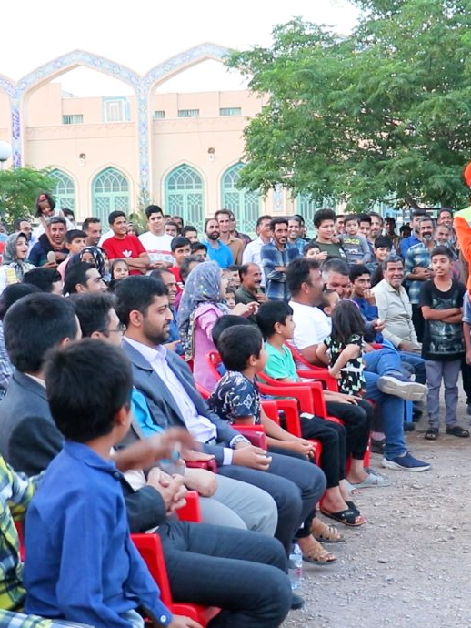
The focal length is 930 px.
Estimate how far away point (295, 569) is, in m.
4.00
